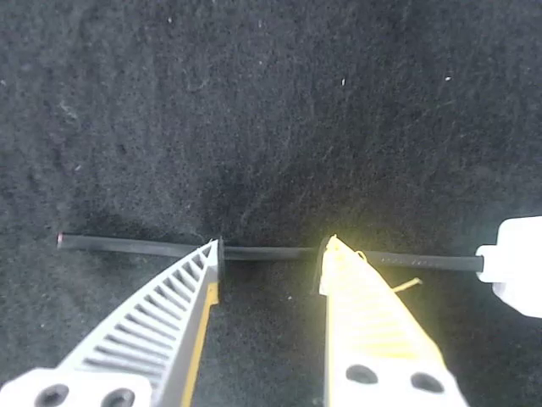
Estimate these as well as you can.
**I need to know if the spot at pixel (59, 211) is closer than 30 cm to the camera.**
yes

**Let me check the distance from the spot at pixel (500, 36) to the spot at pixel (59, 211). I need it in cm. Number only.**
14.6

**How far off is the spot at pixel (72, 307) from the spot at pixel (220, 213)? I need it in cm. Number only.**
5.6

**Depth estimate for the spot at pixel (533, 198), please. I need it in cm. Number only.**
12.4

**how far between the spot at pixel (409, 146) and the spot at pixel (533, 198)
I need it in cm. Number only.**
4.5

